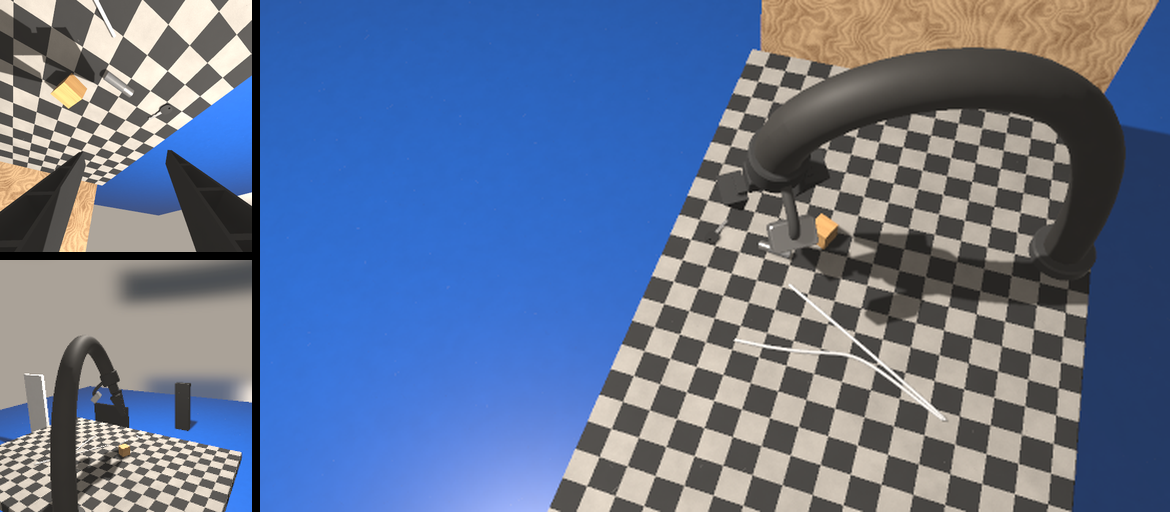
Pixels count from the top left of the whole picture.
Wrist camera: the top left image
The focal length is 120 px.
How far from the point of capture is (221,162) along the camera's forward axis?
7.074 ft

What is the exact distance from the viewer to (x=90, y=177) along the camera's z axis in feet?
1.490

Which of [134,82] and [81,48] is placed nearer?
[81,48]

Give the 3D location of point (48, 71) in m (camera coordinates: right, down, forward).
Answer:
(-0.118, -0.084, 0.190)

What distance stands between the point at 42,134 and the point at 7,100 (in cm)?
9.5

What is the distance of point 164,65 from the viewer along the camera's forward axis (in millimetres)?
182

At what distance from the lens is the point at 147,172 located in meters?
2.458

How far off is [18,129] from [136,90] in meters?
0.278

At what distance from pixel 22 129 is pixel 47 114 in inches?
3.57

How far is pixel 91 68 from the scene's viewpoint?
18.6 centimetres

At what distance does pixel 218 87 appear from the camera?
0.204 metres

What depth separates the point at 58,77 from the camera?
7.74 inches

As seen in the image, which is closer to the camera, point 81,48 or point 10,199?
point 81,48

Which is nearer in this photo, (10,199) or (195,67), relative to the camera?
(195,67)

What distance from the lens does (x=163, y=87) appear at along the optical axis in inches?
8.12

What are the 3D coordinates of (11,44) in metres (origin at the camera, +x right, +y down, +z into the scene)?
(-0.152, -0.109, 0.166)

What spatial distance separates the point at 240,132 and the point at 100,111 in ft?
6.781
